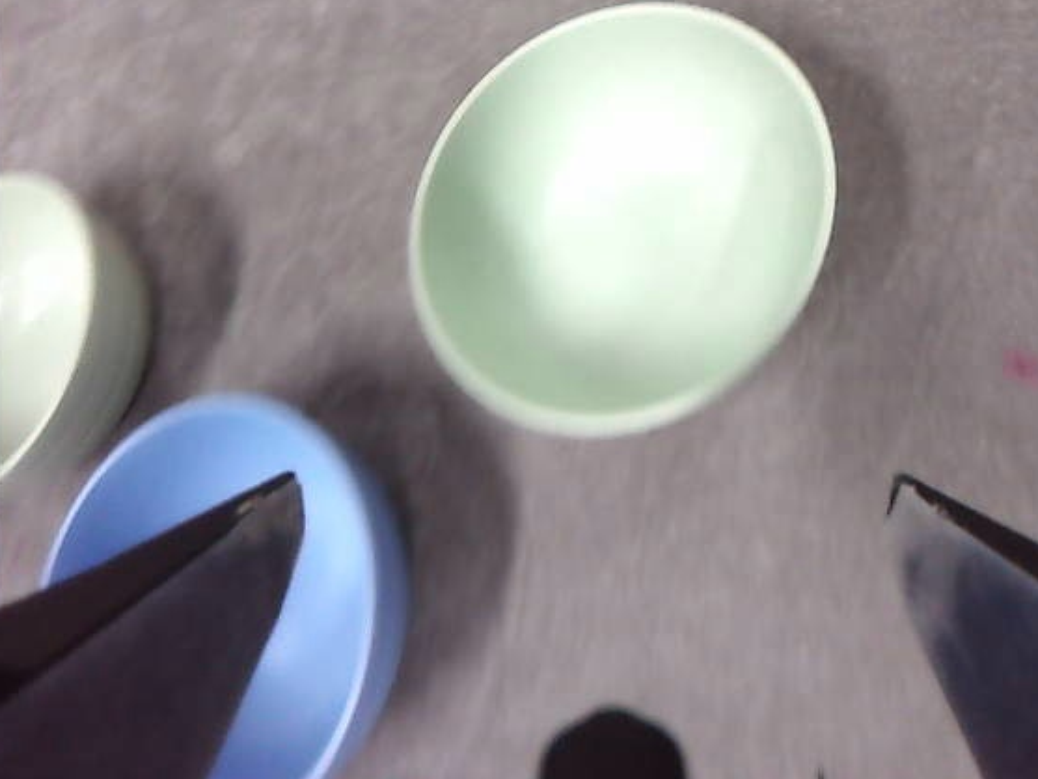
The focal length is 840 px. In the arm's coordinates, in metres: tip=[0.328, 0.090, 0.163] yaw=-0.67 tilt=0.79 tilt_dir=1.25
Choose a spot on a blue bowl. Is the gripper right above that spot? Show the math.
Blue bowl: at (328, 615)
Spot straight below the gripper: (750, 572)
Error right in the picture ~ -0.157 m
Error up in the picture ~ -0.012 m
Picture right, in the arm's axes = (cos(yaw), sin(yaw)) = (cos(-0.67), sin(-0.67)) = (0.784, -0.621)
Picture up, in the arm's axes = (-sin(yaw), cos(yaw)) = (0.621, 0.784)
Move = error right * picture right + error up * picture up = -0.157 * (0.784, -0.621) + (-0.012) * (0.621, 0.784) = (-0.131, 0.088) m
Target = tip + move = (0.328, 0.090) + (-0.131, 0.088) = (0.197, 0.178) m
Length of the move = sqrt((-0.131)**2 + 0.088**2) = 0.158 m
Lined up (within 0.02 m)? 0.158 >= 0.02, so no
